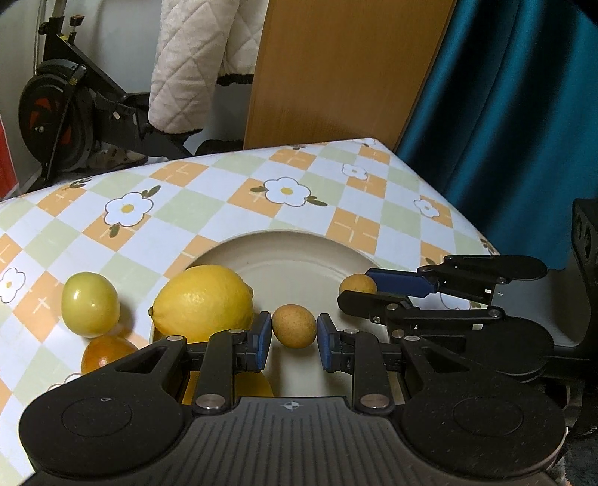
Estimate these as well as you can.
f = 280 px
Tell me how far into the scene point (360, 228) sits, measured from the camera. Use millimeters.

Roughly 298 mm

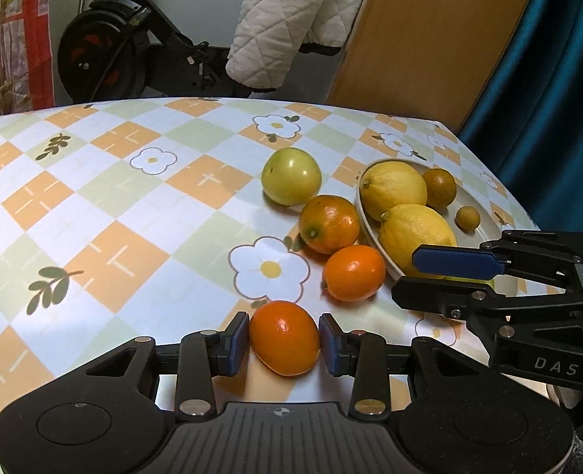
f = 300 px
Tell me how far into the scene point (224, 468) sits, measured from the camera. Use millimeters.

Roughly 38 mm

